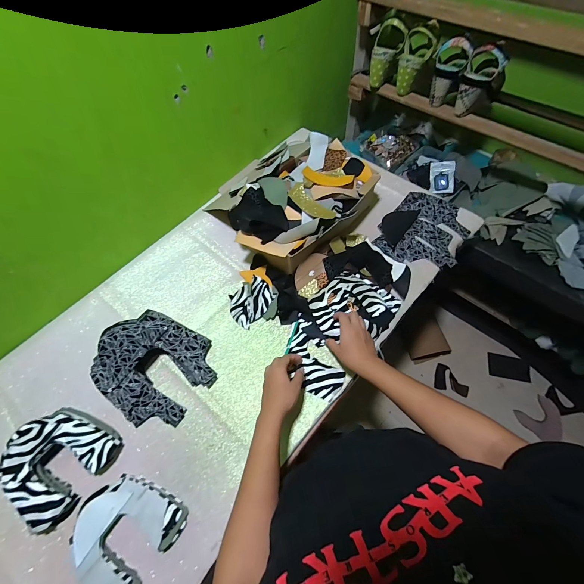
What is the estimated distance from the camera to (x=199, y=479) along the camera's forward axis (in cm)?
50.5

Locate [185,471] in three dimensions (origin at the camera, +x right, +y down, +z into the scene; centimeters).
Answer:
(-19.4, 32.7, 51.3)

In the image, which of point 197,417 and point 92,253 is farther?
point 92,253

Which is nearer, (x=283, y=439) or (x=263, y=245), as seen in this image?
(x=283, y=439)

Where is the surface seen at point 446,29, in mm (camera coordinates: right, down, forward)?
(375, -639, 685)

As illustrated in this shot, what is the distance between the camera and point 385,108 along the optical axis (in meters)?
1.142

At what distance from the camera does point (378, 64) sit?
0.740 m

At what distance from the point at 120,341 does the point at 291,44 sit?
78.9 cm

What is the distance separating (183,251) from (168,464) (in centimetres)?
48.0

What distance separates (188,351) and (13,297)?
0.368 m

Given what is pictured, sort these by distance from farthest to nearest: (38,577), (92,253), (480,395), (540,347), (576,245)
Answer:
(480,395)
(540,347)
(576,245)
(92,253)
(38,577)

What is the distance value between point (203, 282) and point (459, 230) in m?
0.651

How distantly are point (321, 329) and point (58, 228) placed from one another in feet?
1.923

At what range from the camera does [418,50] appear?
2.597 ft

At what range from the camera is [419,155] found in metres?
0.940

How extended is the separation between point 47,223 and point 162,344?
0.335m

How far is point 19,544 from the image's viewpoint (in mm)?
460

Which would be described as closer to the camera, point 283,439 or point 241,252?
point 283,439

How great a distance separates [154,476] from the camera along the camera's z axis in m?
0.505

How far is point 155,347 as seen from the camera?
0.557 m

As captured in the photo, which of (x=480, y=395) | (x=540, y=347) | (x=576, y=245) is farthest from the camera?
(x=480, y=395)

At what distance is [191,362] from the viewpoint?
571mm

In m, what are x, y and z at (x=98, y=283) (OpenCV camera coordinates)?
(-0.473, -0.021, 0.689)
